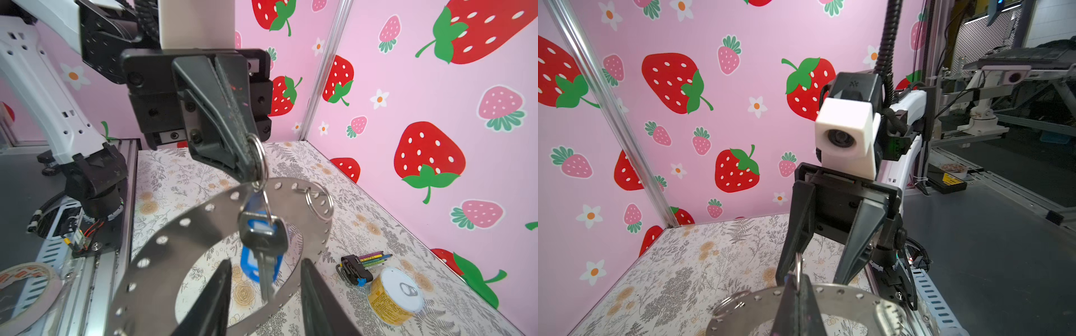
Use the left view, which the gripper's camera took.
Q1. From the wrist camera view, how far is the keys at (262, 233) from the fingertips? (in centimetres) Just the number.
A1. 2.4

